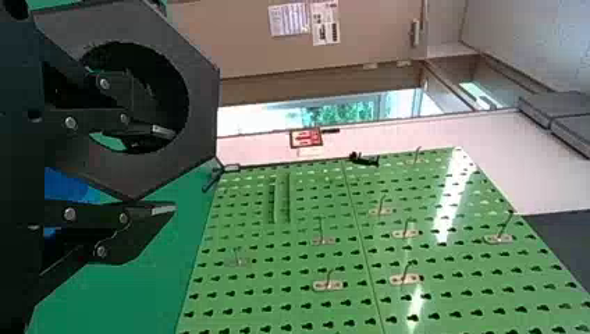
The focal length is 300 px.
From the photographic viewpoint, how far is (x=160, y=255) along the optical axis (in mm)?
699

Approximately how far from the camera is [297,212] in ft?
3.334

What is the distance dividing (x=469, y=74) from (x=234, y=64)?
187.3 cm

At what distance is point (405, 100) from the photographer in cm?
341.2

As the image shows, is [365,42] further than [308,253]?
Yes

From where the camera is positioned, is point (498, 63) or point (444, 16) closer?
point (498, 63)

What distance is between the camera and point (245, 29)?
2.275 m

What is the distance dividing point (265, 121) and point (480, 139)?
8.117 feet

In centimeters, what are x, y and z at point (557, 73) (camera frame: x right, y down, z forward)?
(135.6, -50.3, 154.5)

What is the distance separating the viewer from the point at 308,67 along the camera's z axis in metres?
2.448

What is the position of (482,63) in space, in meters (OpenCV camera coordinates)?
(1.373, -0.788, 2.201)

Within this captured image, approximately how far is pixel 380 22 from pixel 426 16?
1.158 ft

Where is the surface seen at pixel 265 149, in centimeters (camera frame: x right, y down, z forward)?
(-16.7, -10.7, 160.9)

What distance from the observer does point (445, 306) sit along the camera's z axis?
713 millimetres

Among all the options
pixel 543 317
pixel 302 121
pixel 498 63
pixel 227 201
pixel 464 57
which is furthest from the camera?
pixel 302 121

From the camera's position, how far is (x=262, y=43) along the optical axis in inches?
91.76

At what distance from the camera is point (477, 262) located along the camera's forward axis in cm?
79.8

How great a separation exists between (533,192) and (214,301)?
3.761 feet

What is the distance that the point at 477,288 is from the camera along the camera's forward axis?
2.430ft

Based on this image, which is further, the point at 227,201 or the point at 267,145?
the point at 267,145

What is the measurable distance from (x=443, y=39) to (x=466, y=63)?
28.8cm

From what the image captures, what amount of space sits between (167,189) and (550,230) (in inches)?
44.34

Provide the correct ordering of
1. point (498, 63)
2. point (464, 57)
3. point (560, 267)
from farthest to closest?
point (464, 57)
point (498, 63)
point (560, 267)
